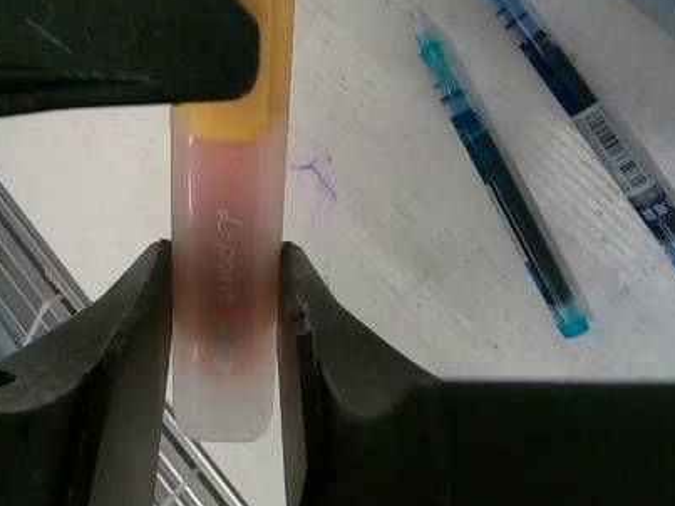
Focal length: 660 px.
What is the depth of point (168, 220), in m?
0.343
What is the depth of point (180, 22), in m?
0.094
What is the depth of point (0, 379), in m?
0.073
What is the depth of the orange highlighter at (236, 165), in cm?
13.3
